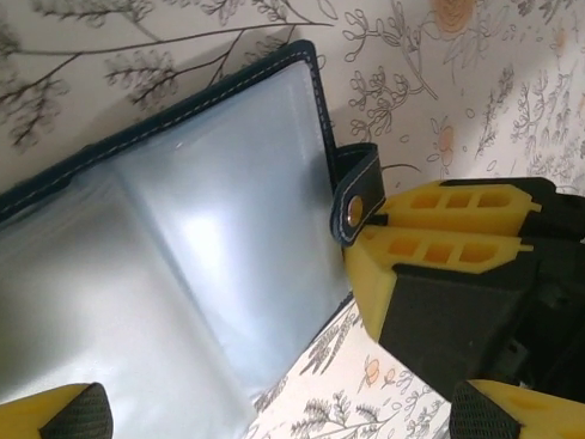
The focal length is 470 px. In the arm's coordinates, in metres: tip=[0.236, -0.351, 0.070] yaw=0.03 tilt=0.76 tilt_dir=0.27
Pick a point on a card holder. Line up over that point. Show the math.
Card holder: pixel (164, 268)
Going straight down, the gripper lands at: (169, 331)
Gap right in the picture ≈ 0.001 m
Gap up in the picture ≈ 0.018 m
Picture right, in the arm's axes = (cos(yaw), sin(yaw)) = (cos(0.03), sin(0.03)) = (1.000, 0.030)
Picture up, in the arm's axes = (-sin(yaw), cos(yaw)) = (-0.030, 1.000)
Move = gap right * picture right + gap up * picture up = 0.001 * (1.000, 0.030) + 0.018 * (-0.030, 1.000) = (0.000, 0.018) m
Goal = tip + move = (0.236, -0.351) + (0.000, 0.018) = (0.236, -0.333) m
Length of the move = sqrt(0.000^2 + 0.018^2) = 0.018 m
Lined up before the move (within 0.02 m)? 0.018 < 0.02, so yes
